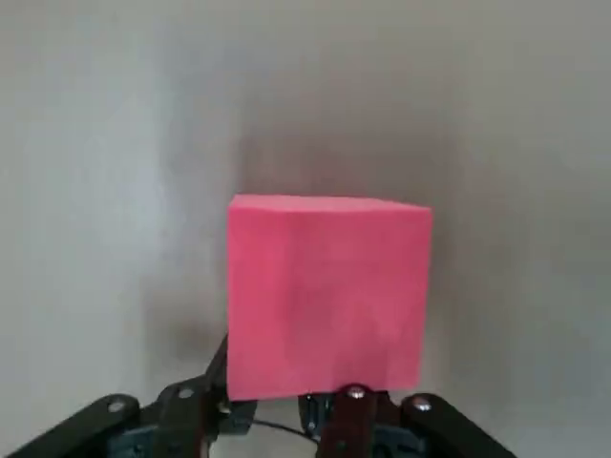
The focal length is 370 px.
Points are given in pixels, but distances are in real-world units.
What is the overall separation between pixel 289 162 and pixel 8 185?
0.111 metres

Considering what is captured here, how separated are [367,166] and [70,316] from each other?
14.2 centimetres

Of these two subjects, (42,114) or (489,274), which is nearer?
(42,114)

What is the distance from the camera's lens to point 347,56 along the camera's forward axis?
157 mm

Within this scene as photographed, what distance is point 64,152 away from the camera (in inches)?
5.70

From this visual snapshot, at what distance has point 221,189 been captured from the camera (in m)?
0.156

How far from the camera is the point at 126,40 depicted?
0.143 metres

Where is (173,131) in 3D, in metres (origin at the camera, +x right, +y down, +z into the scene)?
(-0.055, -0.042, 0.150)

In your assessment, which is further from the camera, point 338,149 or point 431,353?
point 431,353

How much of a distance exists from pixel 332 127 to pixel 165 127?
2.73 inches

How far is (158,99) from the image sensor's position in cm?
14.8

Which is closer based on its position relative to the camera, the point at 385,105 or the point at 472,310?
the point at 385,105

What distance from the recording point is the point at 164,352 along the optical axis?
16.2cm

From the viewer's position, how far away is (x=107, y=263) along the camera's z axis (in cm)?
15.3

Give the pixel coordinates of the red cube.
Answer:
[326, 295]

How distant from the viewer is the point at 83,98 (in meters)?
0.143

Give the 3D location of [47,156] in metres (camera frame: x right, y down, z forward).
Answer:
(-0.103, -0.030, 0.144)

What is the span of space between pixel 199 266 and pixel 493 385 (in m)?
0.160
